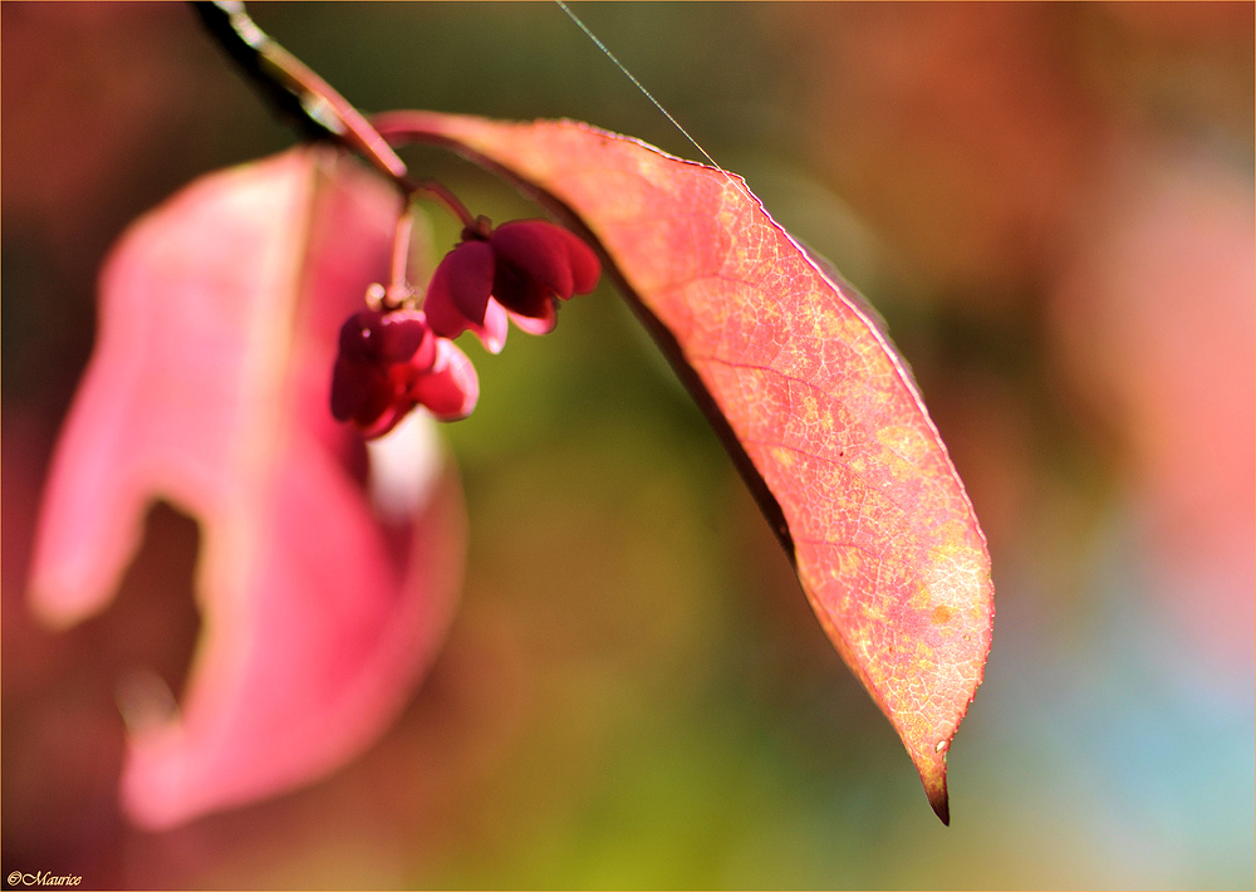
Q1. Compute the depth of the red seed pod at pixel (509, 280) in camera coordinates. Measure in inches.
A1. Around 4 inches

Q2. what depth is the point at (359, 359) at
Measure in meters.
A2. Around 0.09 meters

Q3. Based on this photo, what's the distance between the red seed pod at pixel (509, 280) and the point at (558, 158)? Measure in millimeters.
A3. Around 12 millimeters

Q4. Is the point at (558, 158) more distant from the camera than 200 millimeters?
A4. Nope

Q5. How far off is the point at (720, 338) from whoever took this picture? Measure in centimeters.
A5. Around 8 centimeters

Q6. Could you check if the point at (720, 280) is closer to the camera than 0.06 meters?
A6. Nope

